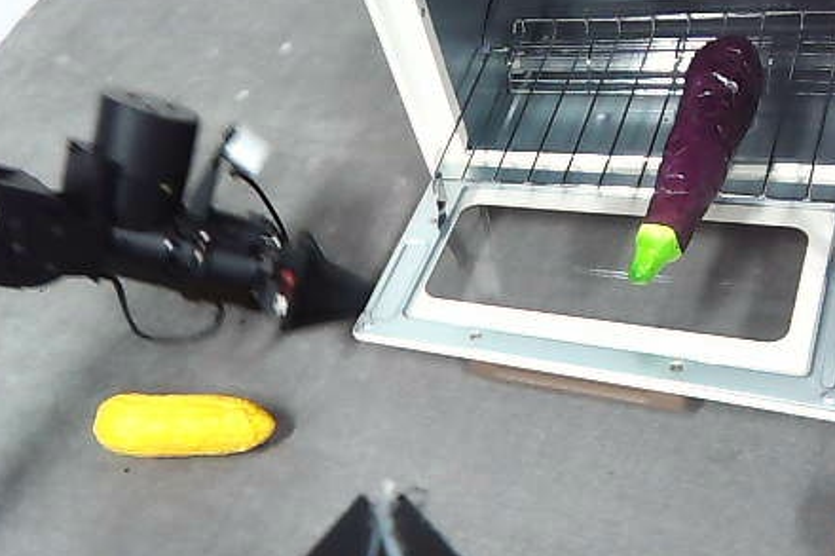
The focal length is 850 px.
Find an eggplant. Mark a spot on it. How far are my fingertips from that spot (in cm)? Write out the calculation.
Where the fingertips would meet: pixel (384, 515), depth ≈ 13.4 cm
Eggplant: pixel (722, 88), depth ≈ 48.1 cm
Forward = object depth − fingertip depth = 48.1 − 13.4 = 34.7 cm
Right of the fingertips ≈ 18.9 cm
Down from the fingertips ≈ -17.3 cm
Distance = √(forward² + right² + down²) = √(34.7² + 18.9² + (-17.3)²) = 43.1 cm
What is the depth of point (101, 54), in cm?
95.1
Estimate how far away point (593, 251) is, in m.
0.591
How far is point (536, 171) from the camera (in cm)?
59.8
